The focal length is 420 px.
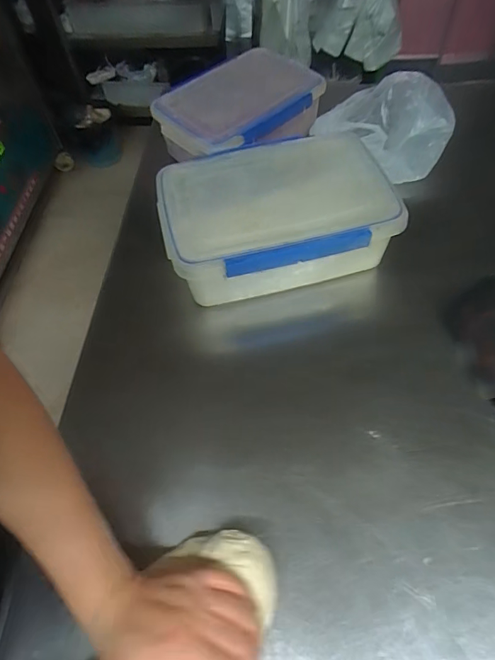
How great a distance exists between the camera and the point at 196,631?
0.30m

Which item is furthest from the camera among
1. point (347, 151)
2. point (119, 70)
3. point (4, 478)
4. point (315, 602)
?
point (119, 70)

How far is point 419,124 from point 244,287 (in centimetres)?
40.1

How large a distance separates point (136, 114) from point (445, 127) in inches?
71.71

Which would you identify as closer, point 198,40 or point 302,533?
point 302,533

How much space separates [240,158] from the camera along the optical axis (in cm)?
60.7

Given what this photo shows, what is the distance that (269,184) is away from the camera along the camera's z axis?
58.0 centimetres

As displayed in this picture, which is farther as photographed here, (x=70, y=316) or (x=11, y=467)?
(x=70, y=316)

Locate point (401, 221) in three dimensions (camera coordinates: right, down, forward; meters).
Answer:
(0.189, -0.132, 0.518)

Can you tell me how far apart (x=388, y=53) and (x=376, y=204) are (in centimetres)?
145.0

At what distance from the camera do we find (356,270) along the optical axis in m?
0.59

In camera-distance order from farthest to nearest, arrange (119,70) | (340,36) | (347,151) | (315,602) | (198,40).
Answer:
(119,70) → (198,40) → (340,36) → (347,151) → (315,602)

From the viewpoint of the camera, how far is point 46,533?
0.32 m

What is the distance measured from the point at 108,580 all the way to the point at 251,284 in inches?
14.47

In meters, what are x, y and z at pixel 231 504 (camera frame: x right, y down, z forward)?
(-0.017, 0.186, 0.452)

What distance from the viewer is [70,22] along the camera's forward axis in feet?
6.21

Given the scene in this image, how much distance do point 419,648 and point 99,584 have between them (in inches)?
11.30

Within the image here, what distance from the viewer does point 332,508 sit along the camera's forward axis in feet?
1.47

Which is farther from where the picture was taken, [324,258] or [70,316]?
[70,316]

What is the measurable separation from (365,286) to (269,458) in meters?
0.29

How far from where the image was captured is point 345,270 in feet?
1.91

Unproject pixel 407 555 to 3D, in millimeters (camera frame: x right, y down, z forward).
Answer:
(158, 224, 420)

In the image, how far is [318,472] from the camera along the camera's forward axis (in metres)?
0.47
